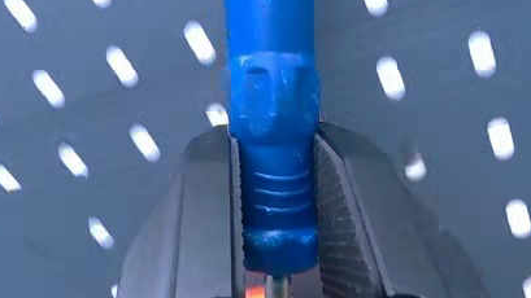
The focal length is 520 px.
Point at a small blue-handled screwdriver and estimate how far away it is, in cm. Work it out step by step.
Pixel: (269, 0)
Edges: (229, 99), (318, 99)
Apparent size = 318 - 229 = 89 px
True size ≈ 1.6 cm
Depth = focal length × true size / apparent size = 520 × 1.6 / 89 = 9.3 cm
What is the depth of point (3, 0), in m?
0.133
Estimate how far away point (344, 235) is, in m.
0.071
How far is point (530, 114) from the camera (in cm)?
12.6
